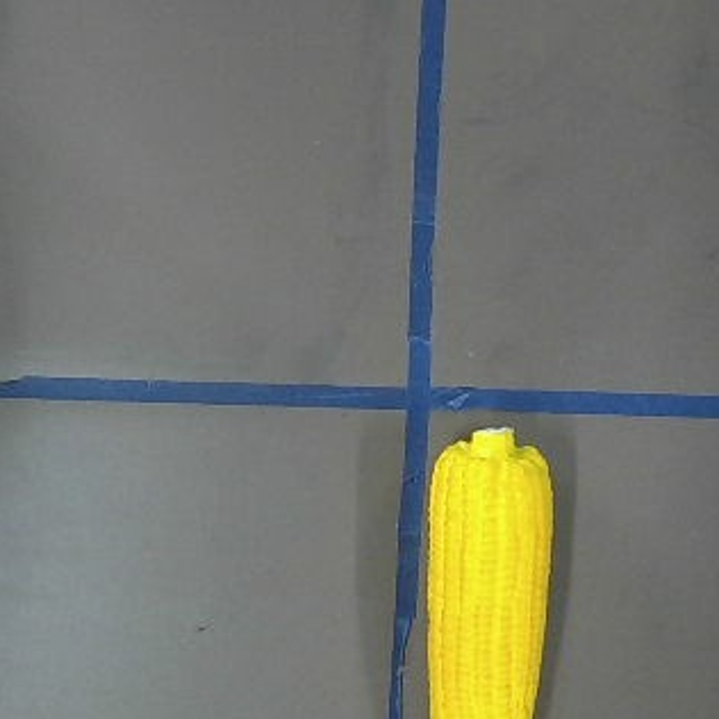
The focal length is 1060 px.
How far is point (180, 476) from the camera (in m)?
0.467
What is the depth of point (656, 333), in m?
0.455
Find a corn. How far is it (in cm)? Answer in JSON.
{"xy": [488, 626], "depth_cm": 42.9}
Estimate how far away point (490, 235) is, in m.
0.450
